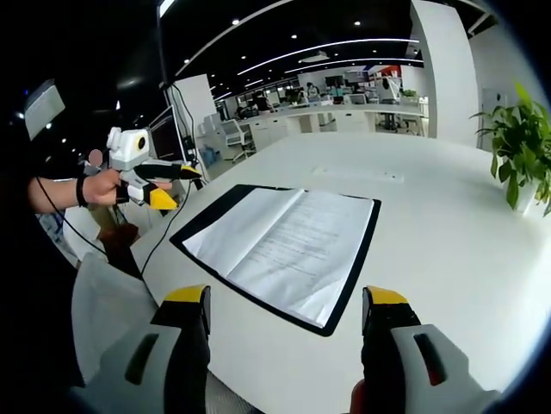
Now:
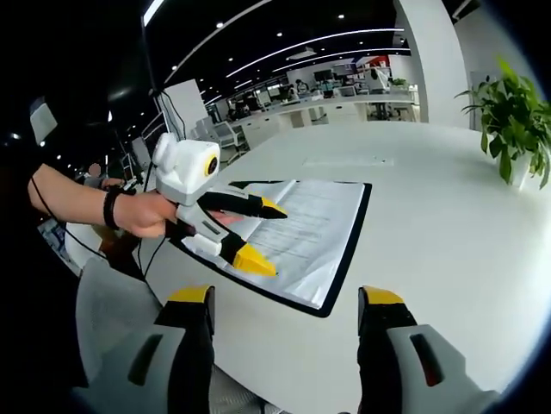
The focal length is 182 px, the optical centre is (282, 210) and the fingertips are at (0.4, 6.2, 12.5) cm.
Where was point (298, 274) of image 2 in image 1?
[303, 292]
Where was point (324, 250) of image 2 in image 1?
[331, 268]
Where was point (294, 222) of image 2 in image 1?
[300, 236]
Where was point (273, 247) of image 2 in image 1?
[278, 260]
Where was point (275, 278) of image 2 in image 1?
[279, 293]
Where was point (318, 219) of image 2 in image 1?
[326, 234]
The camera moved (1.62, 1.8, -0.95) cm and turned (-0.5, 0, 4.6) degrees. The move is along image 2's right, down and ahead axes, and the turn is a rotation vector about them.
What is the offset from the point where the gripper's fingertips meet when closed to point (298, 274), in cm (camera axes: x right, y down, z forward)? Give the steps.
In image 1: (303, 292)
Lens distortion: too large to triangulate
Depth ≈ 25.1 cm
Right of the camera ≈ 2.2 cm
Down from the camera ≈ 9.2 cm
Offset = (right, down, depth) - fingertips = (2.2, 9.2, 25.1) - (0.4, 6.2, 12.5) = (1.8, 3.0, 12.6) cm
Would closing now pinch that exact spot? no
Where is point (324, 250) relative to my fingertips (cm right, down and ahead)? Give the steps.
In image 1: (331, 268)
Lens distortion: too large to triangulate
Depth ≈ 27.4 cm
Right of the camera ≈ 6.5 cm
Down from the camera ≈ 6.2 cm
Offset = (right, down, depth) - fingertips = (6.5, 6.2, 27.4) - (0.4, 6.2, 12.5) = (6.1, 0.0, 14.9) cm
Would closing now pinch that exact spot? no
